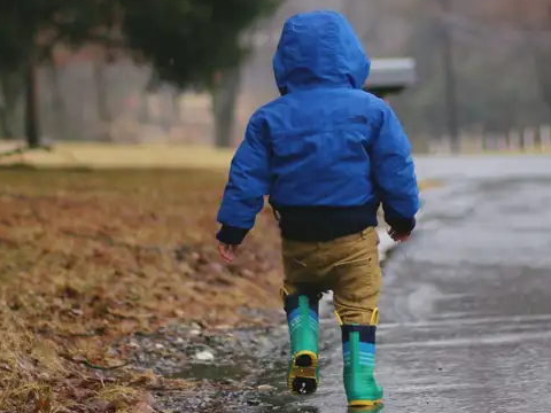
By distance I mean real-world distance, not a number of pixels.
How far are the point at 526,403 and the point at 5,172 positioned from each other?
15.0 meters

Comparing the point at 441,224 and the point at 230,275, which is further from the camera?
the point at 441,224

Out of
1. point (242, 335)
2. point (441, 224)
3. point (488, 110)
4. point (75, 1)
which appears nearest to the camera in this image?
point (242, 335)

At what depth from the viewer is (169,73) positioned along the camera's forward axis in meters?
26.0

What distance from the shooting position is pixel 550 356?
25.3 feet

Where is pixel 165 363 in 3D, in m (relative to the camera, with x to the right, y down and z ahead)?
(-0.60, 0.86, 8.17)

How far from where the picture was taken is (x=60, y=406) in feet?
21.3

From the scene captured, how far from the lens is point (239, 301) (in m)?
10.5

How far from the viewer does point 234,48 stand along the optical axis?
25737mm

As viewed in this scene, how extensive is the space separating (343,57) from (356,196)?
63cm

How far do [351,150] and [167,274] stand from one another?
4840 mm

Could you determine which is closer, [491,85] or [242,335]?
[242,335]

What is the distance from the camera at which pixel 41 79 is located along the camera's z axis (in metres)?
72.0

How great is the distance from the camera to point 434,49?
75.9 metres

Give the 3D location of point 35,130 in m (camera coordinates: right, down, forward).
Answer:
(-5.43, -1.72, 33.55)

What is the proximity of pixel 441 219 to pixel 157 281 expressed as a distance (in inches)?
290

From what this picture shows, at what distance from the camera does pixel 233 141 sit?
71.4m

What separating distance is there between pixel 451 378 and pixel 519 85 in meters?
66.9

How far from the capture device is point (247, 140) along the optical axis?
6.47 metres

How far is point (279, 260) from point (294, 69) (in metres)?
6.52

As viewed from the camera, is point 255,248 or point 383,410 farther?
point 255,248

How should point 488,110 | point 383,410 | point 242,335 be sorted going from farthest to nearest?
point 488,110
point 242,335
point 383,410

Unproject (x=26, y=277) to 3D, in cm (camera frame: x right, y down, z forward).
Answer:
(-167, 48, 1003)
